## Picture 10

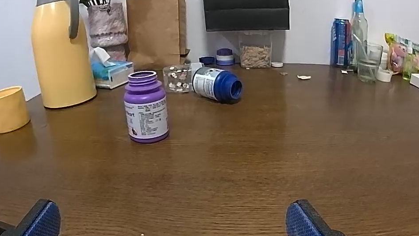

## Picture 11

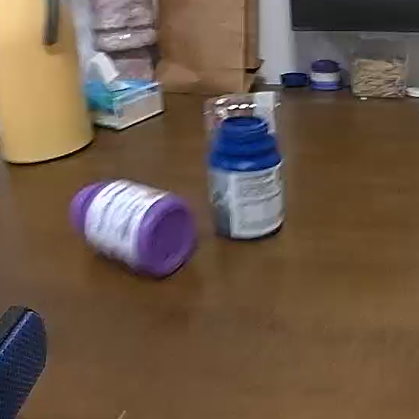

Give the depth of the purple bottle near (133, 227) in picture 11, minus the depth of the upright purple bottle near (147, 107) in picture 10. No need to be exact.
-2 inches.
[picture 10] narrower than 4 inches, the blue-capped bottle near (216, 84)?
Yes.
